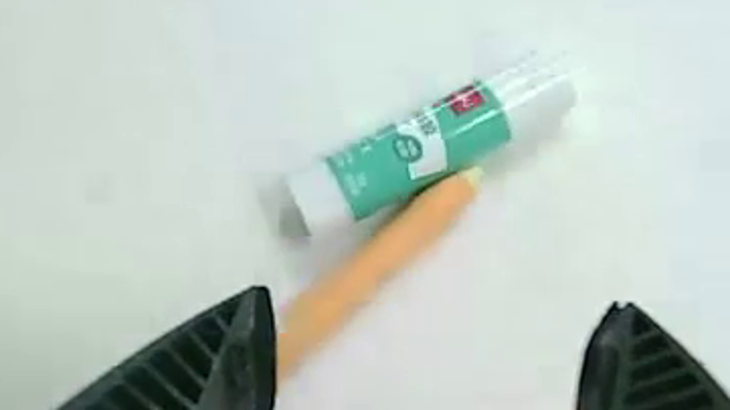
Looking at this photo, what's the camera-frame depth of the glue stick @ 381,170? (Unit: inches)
Roughly 10 inches.
